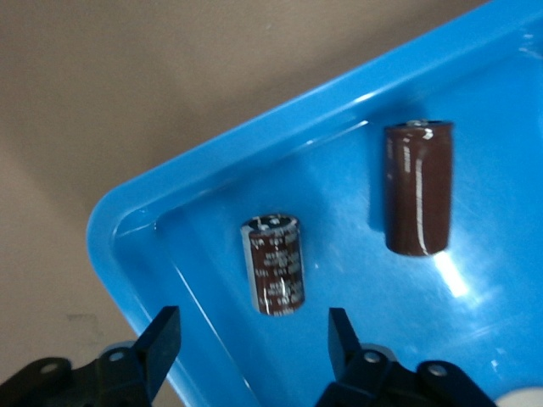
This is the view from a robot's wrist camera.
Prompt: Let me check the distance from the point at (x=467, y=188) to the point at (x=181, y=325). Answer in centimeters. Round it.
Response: Roughly 18 cm

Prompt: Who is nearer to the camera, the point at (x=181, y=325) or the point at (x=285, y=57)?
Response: The point at (x=285, y=57)

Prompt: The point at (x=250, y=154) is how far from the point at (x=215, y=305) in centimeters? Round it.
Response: Roughly 10 cm

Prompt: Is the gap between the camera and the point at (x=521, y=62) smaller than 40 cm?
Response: Yes

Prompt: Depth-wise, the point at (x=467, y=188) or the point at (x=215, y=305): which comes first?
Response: The point at (x=467, y=188)

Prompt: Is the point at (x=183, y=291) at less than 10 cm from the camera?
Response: No

